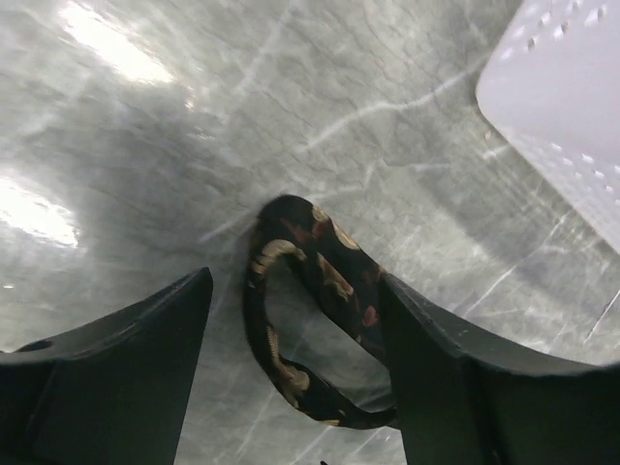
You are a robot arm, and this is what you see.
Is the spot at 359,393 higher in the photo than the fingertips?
No.
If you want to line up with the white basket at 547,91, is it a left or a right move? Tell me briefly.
My answer: right.
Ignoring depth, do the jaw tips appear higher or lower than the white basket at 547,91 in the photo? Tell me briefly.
In the photo, the jaw tips appear lower than the white basket at 547,91.
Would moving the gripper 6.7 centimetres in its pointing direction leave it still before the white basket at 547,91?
no
